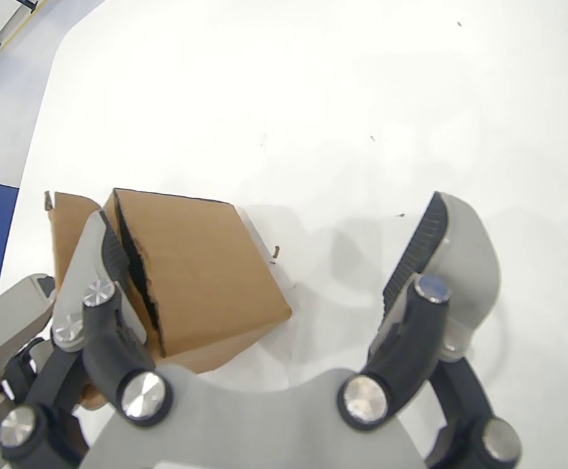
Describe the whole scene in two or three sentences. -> A brown cardboard box with a torn, open flap sits on a white surface, with a few small scraps scattered nearby. The open gripper in the foreground has grey and black fingers, and its left finger overlaps the box. Part of another grey and black mechanism shows at the lower left.
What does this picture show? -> It shows a robot gripper with its fingers spread apart, the left one at the flap of a brown cardboard box.
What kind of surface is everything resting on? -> Things are resting on a smooth white surface.
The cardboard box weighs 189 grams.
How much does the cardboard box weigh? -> The cardboard box weighs 189 grams.
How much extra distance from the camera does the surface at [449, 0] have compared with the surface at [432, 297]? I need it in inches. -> 3.2 in.
